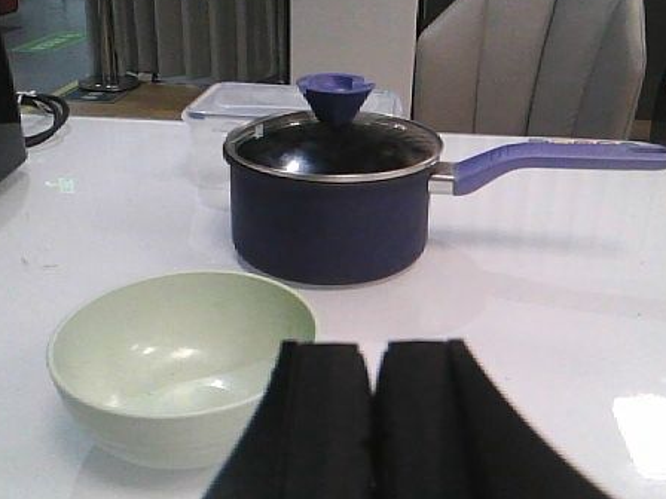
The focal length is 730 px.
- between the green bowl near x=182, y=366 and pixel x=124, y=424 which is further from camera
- the green bowl near x=182, y=366
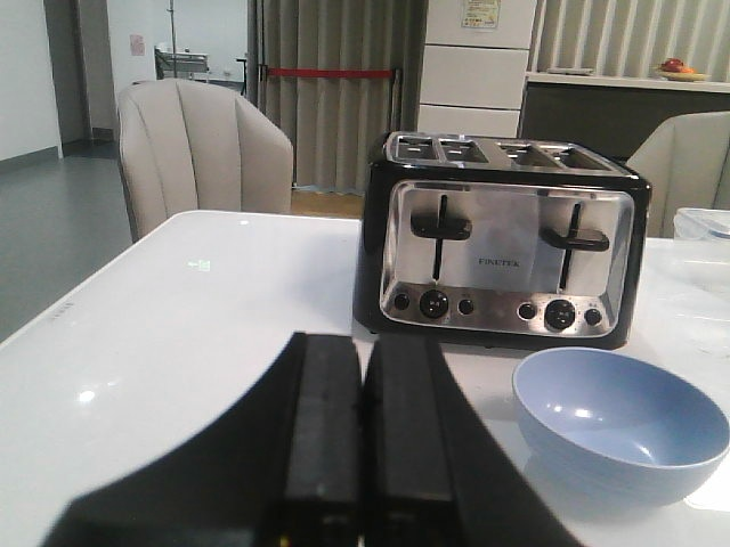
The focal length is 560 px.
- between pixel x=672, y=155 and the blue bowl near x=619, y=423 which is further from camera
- pixel x=672, y=155
